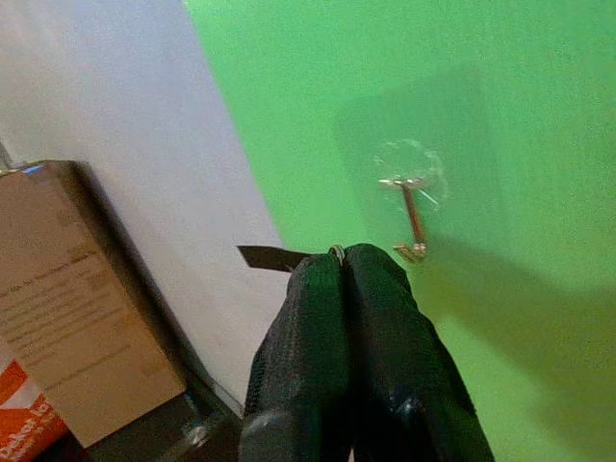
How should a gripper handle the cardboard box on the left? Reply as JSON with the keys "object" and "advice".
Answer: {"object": "cardboard box", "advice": "Hold it firmly but gently on opposite sides, without squeezing hard enough to crush the cardboard."}
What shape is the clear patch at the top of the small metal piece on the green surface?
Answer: It is roughly round.
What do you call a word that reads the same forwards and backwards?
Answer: A word that reads the same both ways is called a palindrome.
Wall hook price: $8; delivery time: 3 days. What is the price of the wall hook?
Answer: It is $8.
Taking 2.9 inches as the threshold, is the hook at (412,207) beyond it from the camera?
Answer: yes
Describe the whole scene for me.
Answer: A dark gripper reaches up from the bottom of the view toward a bright green surface with a small metal hook on a clear backing. Beside the green area is a pale wall or panel. A brown cardboard box stands on the left, with something orange and white near the lower corner.
